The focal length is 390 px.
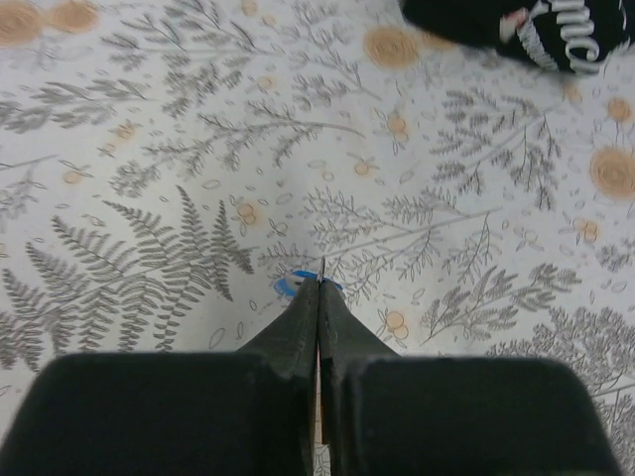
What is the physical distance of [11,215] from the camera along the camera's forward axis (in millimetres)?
220

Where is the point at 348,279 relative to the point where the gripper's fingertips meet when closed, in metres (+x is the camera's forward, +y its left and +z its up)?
(0.077, -0.017, -0.003)

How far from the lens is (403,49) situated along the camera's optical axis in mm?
281

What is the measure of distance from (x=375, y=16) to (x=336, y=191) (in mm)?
148

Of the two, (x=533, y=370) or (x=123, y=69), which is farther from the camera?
(x=123, y=69)

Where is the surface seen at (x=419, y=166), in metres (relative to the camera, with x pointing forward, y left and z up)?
(0.253, -0.064, 0.050)

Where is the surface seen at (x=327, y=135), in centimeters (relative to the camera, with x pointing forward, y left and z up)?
(25.4, -0.4, 7.0)

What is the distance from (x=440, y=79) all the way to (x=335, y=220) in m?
0.134

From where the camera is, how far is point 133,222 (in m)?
0.225

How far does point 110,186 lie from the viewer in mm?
230

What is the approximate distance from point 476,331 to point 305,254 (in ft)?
0.358

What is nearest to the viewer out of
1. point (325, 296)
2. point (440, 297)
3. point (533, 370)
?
point (533, 370)

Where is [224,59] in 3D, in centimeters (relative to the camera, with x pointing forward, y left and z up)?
(26.4, 6.6, 12.5)

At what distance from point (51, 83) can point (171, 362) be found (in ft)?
0.951

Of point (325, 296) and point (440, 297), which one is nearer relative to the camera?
point (325, 296)

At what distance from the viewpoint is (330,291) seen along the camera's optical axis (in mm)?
132

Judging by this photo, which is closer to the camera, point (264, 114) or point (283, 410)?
point (283, 410)

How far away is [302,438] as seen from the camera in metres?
0.062

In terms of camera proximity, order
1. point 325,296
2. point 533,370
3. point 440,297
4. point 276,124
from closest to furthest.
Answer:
point 533,370
point 325,296
point 440,297
point 276,124

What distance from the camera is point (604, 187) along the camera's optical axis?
10.28 inches

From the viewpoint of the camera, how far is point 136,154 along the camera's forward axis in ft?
0.781

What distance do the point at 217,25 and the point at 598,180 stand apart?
286 millimetres

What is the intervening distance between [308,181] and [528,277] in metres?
0.148

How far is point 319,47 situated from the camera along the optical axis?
275 millimetres

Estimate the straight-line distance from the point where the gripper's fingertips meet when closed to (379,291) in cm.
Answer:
8.5

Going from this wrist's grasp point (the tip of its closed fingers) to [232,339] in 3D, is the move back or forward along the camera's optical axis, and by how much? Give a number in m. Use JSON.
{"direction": "forward", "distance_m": 0.062}

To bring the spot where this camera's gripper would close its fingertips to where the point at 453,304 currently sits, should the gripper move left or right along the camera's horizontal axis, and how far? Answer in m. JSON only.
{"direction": "right", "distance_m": 0.079}
